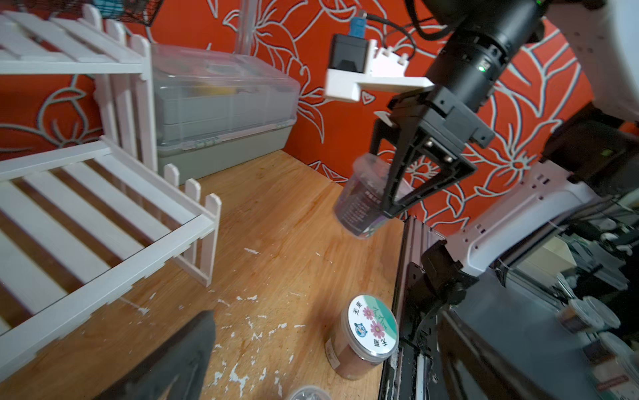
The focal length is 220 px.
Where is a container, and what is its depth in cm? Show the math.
Location: (362, 340)
Opposite edges: (329, 362), (390, 311)
Apparent span = √((390 - 329)² + (362 - 311)²) = 80 px
Actual span ≈ 11.6 cm
Distance = focal length × actual span / apparent span = 220 × 11.6 / 80 = 31.9 cm
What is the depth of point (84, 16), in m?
0.248
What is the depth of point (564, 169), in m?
0.311
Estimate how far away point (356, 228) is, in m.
0.250
